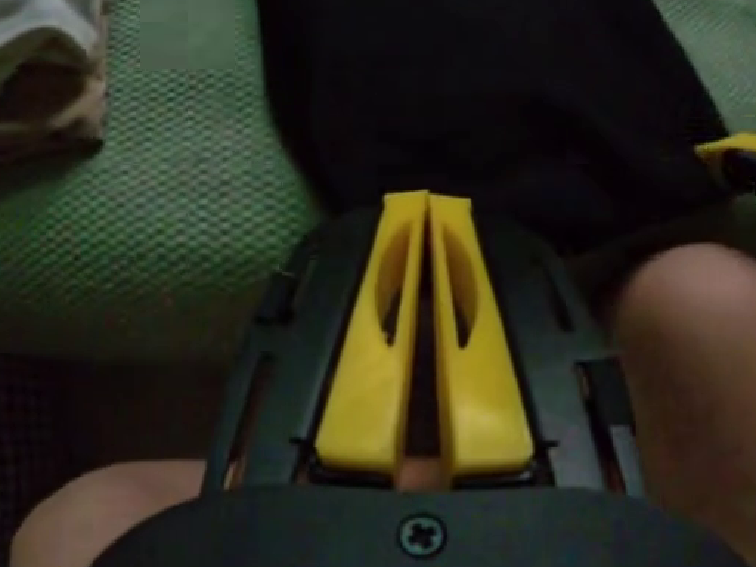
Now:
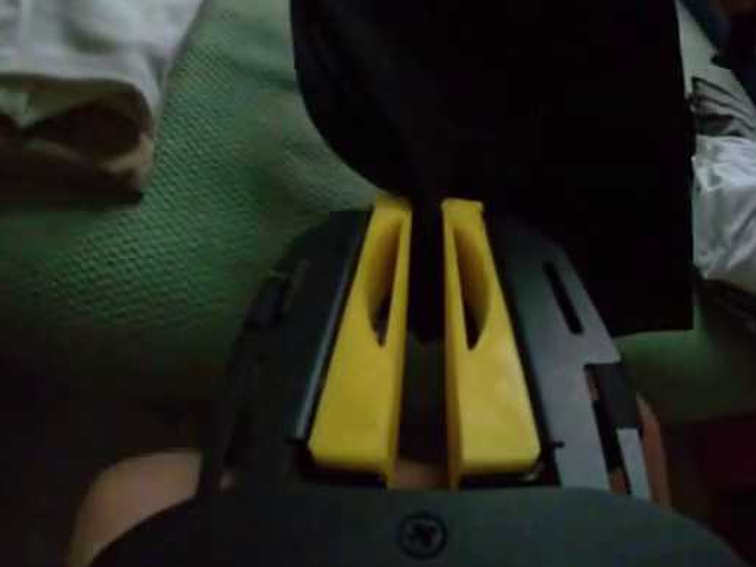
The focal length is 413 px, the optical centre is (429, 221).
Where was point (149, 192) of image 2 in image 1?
[110, 137]
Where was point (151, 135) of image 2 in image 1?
[99, 76]
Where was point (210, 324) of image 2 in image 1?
[198, 263]
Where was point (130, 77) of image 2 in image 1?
[48, 19]
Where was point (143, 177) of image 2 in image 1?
[99, 123]
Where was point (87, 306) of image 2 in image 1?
[73, 281]
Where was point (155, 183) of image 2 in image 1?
[114, 125]
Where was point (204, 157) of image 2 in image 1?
[160, 78]
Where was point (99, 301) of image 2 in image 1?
[82, 272]
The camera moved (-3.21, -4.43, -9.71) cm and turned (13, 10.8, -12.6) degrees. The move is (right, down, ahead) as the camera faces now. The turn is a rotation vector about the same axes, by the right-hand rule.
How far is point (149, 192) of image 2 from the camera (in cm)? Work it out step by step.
In image 1: (110, 137)
Lens distortion: too large to triangulate
Estimated depth ≈ 33.0 cm
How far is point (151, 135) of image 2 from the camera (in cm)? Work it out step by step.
In image 1: (99, 76)
Lens distortion: too large to triangulate
Estimated depth ≈ 34.0 cm
